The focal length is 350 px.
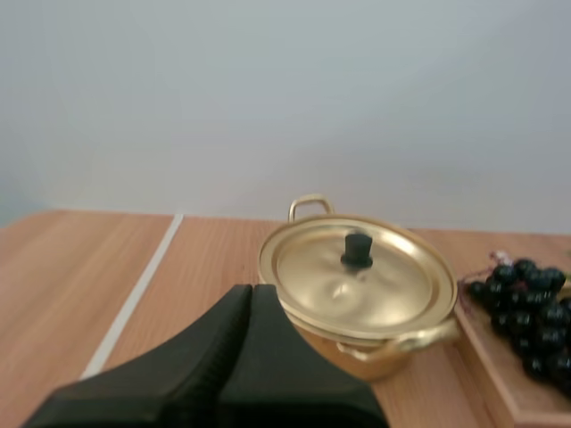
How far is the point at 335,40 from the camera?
0.40 meters

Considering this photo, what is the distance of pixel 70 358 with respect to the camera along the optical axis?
25.8 cm

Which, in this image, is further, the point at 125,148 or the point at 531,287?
the point at 125,148

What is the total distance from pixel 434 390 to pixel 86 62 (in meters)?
0.49

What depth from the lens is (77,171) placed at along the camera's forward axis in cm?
48.4

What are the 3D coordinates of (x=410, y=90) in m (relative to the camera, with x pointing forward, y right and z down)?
(0.426, 0.147, -0.152)

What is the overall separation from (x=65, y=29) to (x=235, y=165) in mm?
247

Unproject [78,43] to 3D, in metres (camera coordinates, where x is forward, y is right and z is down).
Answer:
(0.400, -0.249, -0.198)

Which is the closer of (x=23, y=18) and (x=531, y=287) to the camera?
(x=531, y=287)

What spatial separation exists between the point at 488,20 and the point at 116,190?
521 mm

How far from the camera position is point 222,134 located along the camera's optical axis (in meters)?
0.46

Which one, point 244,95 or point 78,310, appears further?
point 244,95

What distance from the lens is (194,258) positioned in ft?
1.21

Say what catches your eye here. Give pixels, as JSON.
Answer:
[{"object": "black knob", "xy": [357, 251]}, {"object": "pot", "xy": [370, 352]}]

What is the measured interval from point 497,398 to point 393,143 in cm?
31.5

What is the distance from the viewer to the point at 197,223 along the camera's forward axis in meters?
0.43

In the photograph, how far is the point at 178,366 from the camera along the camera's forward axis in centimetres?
6.3

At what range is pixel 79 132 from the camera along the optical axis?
456 mm
